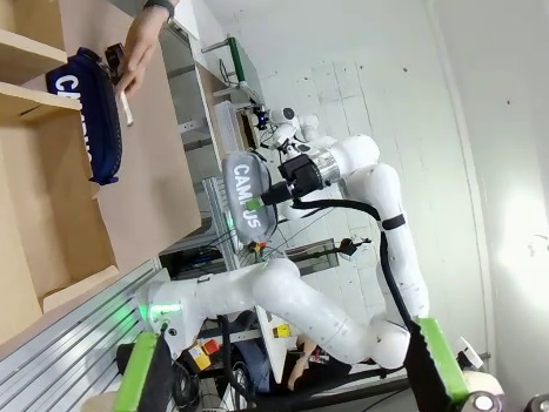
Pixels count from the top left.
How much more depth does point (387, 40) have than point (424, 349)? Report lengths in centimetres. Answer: 306.2 cm
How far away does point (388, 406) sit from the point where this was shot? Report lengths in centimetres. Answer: 333.9 cm
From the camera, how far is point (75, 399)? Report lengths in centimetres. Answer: 66.4 cm
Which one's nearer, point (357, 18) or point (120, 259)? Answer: Point (120, 259)
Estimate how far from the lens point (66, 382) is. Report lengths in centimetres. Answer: 65.8 cm
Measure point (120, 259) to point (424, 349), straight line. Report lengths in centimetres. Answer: 68.2 cm
